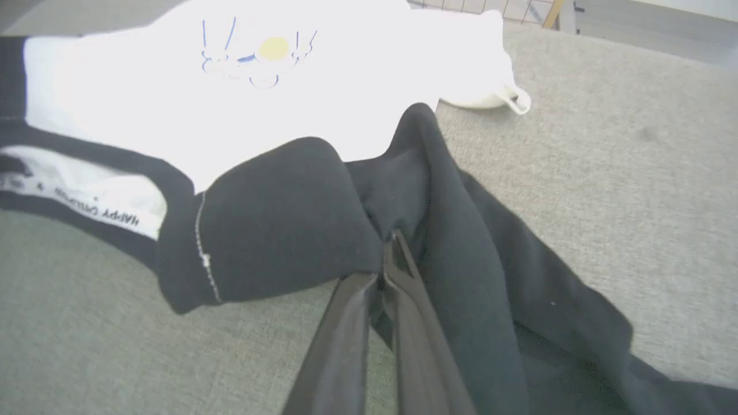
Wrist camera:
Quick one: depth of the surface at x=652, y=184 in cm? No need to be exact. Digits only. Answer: 17
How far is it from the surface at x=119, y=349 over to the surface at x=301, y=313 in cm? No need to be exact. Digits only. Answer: 10
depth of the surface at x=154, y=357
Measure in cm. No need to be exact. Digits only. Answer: 15
